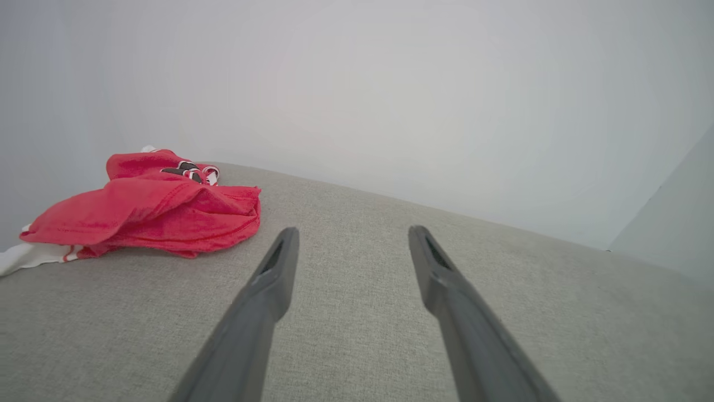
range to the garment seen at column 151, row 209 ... 23 cm
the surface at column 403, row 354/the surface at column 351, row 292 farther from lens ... The surface at column 351, row 292
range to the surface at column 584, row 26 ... 48 cm
